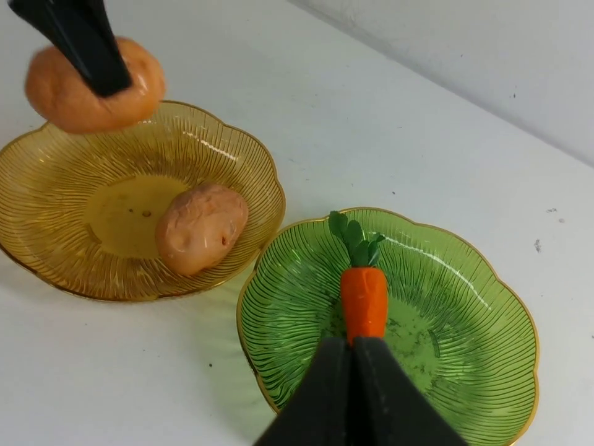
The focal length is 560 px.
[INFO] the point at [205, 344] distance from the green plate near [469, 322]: 9.2 in.
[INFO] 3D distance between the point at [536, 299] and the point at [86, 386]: 16.3 in.
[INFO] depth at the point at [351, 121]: 27.2 in.
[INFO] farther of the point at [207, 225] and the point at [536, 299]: The point at [536, 299].
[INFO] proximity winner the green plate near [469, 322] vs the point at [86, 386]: The point at [86, 386].
